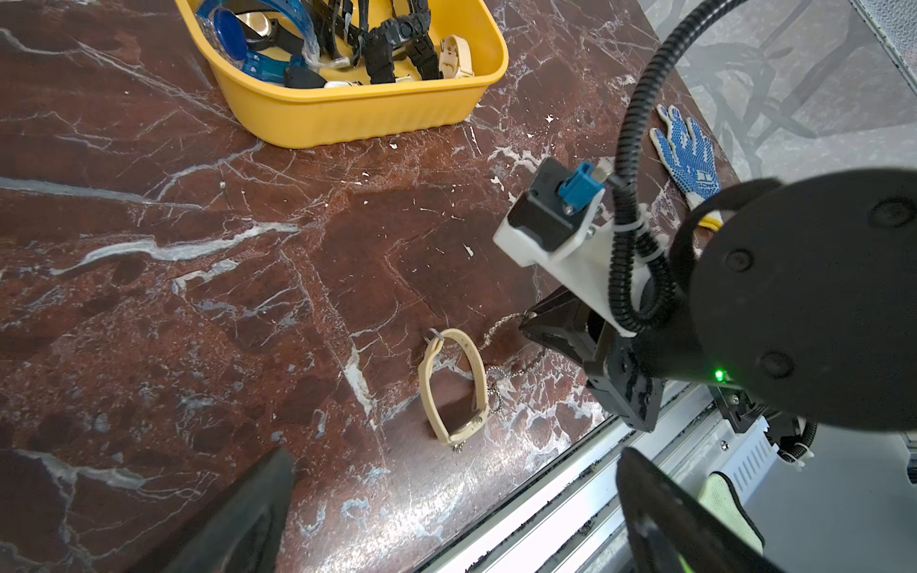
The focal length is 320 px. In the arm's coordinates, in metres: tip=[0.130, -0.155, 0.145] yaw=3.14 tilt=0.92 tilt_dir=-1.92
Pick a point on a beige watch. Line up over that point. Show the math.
Beige watch: pixel (450, 438)
Where the gripper would land: (370, 441)
Error right in the image ~ 0.046 m
Error up in the image ~ 0.002 m
Image right, in the arm's axes = (cos(yaw), sin(yaw)) = (cos(3.14), sin(3.14)) = (-1.000, 0.002)
Image up, in the arm's axes = (-sin(yaw), cos(yaw)) = (-0.002, -1.000)
Move = error right * image right + error up * image up = 0.046 * (-1.000, 0.002) + 0.002 * (-0.002, -1.000) = (-0.046, -0.002) m
Goal = tip + move = (0.130, -0.155) + (-0.046, -0.002) = (0.084, -0.157) m
Length of the move = sqrt((-0.046)**2 + (-0.002)**2) = 0.046 m
Already lined up (within 0.02 m)? 0.046 >= 0.02, so no
